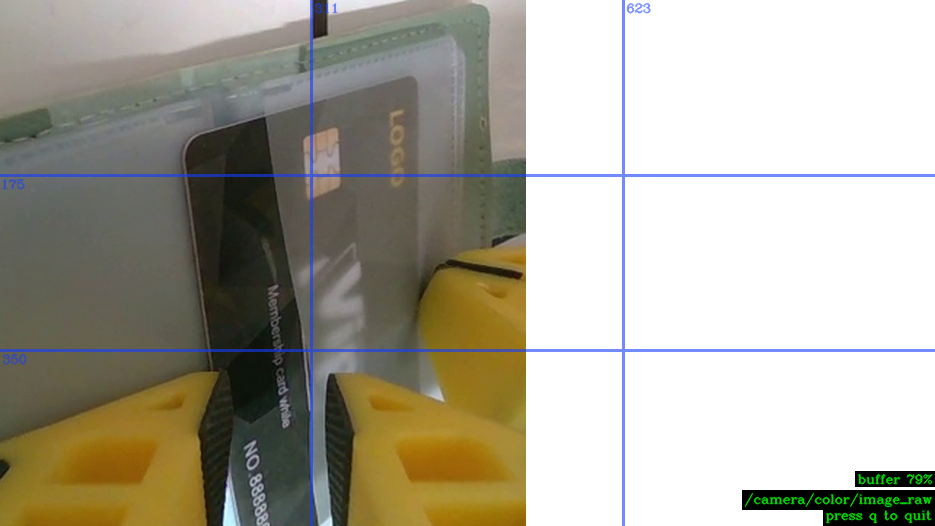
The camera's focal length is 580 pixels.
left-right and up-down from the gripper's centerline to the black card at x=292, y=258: right 0.003 m / up 0.017 m
